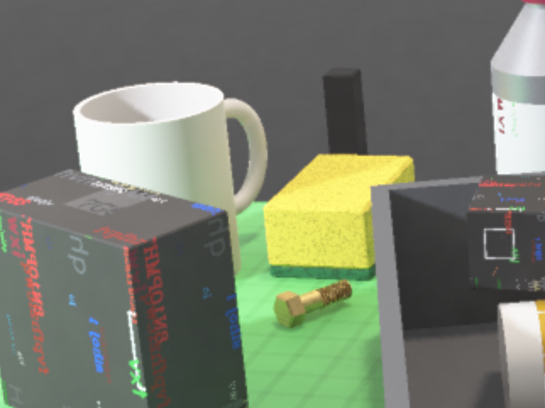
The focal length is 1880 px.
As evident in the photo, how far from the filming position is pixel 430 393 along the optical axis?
0.84m

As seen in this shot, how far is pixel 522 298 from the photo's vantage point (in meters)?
0.90

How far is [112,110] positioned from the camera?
1.02 metres

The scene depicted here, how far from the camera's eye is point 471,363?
2.836 feet

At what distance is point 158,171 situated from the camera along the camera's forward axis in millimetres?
965

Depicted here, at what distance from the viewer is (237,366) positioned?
32.50 inches

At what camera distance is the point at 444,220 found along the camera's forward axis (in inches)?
35.04
